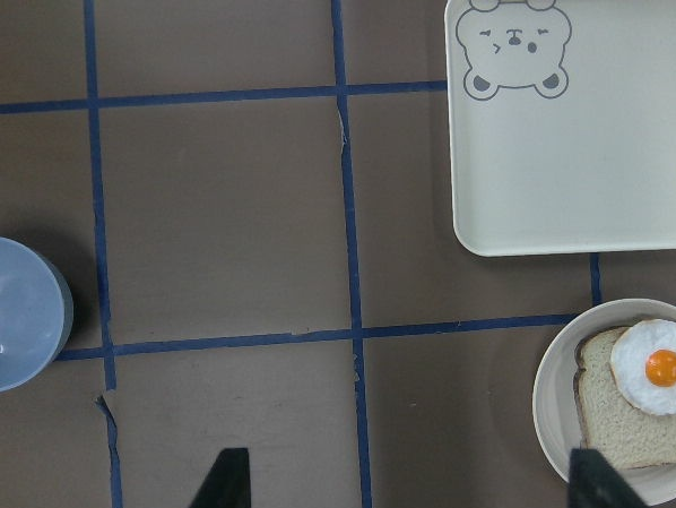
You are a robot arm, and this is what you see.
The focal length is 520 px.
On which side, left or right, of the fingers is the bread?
right
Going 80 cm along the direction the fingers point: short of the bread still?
no
